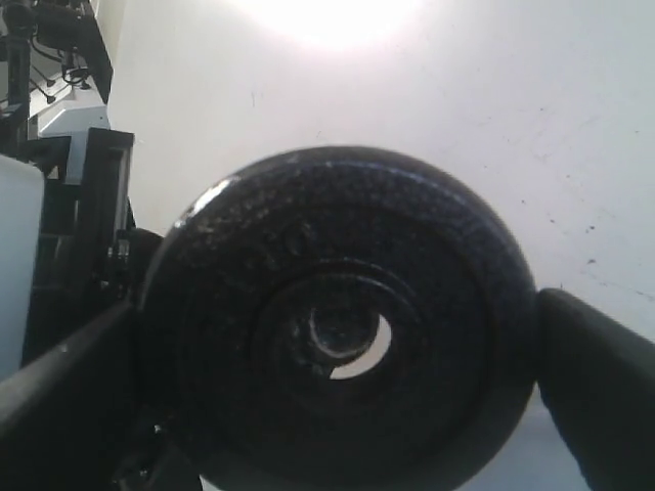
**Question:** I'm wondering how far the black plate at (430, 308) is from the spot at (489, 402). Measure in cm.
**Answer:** 2.3cm

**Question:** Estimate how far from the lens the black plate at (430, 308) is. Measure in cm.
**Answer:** 9.8cm

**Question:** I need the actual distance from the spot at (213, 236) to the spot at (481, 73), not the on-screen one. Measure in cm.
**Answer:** 15.9cm

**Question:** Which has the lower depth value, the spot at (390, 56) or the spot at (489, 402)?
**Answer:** the spot at (489, 402)

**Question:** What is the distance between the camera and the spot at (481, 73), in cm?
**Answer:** 21.2cm

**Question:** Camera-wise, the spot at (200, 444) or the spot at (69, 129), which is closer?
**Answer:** the spot at (200, 444)

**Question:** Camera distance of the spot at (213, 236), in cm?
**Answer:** 9.5cm

